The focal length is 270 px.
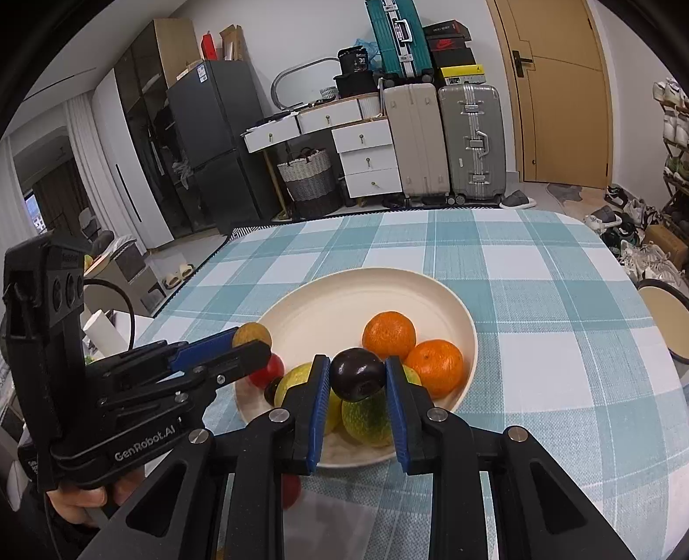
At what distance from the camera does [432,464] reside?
59mm

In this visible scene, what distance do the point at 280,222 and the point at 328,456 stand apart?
1932 millimetres

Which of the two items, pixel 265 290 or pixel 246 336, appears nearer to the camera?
pixel 246 336

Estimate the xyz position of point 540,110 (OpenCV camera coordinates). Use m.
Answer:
(1.373, -1.264, 1.244)

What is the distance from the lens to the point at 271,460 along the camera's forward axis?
5.8 cm

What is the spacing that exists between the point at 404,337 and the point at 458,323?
1.95 inches

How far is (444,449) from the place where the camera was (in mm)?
58

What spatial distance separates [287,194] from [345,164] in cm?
63.8

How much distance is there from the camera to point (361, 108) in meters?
1.340

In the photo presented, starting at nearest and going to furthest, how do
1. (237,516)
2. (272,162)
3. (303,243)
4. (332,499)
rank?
1. (237,516)
2. (332,499)
3. (303,243)
4. (272,162)

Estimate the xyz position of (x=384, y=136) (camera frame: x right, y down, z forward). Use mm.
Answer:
(220, -835, 1384)

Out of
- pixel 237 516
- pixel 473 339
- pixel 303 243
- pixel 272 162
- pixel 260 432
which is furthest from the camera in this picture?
pixel 272 162

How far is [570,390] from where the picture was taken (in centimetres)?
13.2

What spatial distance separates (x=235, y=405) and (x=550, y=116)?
2297mm

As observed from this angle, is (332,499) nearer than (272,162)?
Yes

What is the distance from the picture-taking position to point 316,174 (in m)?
1.642

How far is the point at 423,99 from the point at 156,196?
2.623 m

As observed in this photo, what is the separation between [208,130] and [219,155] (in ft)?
0.760

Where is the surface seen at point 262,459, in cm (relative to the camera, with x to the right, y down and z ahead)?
(-2.2, 4.7, 5.7)

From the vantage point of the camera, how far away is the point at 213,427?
0.190 metres

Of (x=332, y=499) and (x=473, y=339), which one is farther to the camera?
(x=473, y=339)

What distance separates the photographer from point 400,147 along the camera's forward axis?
55.24 inches

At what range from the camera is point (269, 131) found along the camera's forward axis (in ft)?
4.948
